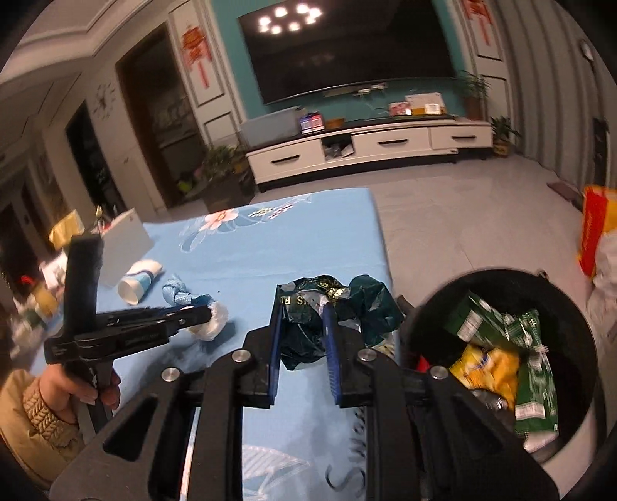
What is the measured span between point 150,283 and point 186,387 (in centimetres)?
39.5

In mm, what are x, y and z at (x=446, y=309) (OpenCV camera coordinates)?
(154, 64, 222)

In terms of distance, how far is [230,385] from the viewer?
2.37 inches

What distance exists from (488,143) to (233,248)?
204.8 cm

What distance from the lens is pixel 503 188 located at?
107.5 centimetres

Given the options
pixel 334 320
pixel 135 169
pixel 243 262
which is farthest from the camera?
pixel 135 169

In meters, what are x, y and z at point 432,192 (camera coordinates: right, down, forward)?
(0.747, -0.346, 1.232)

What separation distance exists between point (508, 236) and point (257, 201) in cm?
165.7

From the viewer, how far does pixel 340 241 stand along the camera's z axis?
0.337m

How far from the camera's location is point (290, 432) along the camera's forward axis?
0.479ft

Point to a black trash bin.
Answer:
(579, 320)

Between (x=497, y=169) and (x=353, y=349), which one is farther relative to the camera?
(x=497, y=169)

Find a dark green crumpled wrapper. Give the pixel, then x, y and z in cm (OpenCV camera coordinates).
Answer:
[366, 305], at (3.4, 3.0, 12.8)

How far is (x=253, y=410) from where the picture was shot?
0.168 m

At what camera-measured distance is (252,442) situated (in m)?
0.142

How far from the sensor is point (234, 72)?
5.123 feet

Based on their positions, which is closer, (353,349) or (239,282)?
(353,349)

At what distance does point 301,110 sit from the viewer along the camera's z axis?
5.300ft

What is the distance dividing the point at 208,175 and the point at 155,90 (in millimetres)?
1845

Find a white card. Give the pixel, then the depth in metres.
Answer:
(123,247), 0.462 metres
